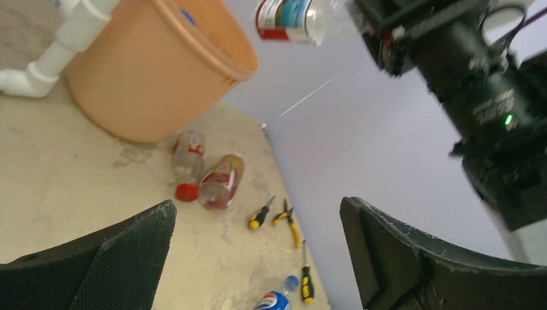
Which direction, right or left, do you sweep the bottle at pixel (188, 150) to get it farther from the gripper, as the camera sees it?
[A] left
[B] right
-> [A]
Seen from the wrist camera, if the gripper carried a box over to the red cap at pixel (187, 193), which way would the gripper move, right or left?
[A] left
[B] right
-> [A]
If only the left half of the picture were kept, would the bottle at pixel (188, 150) be cropped out?
[A] yes
[B] no
-> [B]
Which side of the image centre is crowded by the red cap at pixel (187, 193), right or left?
[A] left
[B] right
-> [A]
